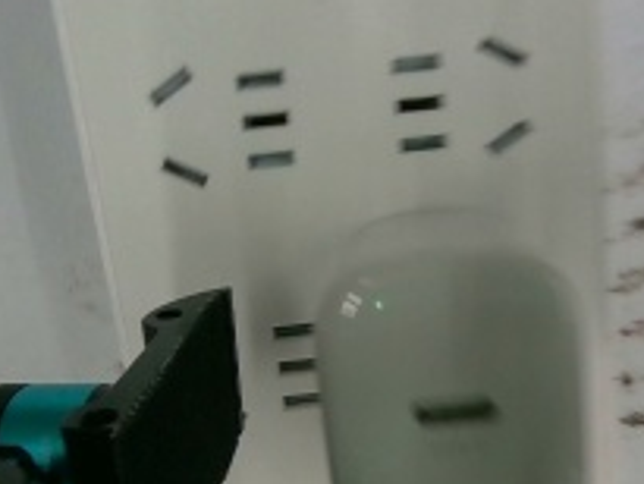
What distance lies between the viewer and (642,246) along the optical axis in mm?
141

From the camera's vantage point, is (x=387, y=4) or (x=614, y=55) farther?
(x=614, y=55)

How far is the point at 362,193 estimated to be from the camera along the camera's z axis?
0.115 m

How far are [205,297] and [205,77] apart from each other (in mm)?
37

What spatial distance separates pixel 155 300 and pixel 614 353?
9.7 centimetres

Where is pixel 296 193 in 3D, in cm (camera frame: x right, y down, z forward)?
(-0.4, -0.8, 11.6)

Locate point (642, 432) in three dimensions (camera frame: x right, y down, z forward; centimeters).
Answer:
(7.3, 4.3, 14.7)

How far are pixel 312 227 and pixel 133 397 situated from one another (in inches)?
2.06

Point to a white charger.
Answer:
[453,447]

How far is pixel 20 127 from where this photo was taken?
0.476 ft

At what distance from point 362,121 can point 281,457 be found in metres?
0.061

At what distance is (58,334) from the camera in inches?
5.95

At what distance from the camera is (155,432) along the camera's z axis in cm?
7.2

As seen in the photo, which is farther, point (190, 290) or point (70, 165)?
point (70, 165)

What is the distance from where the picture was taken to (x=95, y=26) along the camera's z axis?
11.4 centimetres

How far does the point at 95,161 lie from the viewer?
117 mm

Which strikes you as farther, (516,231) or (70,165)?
(70,165)

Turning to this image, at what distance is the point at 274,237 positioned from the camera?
11.7 centimetres
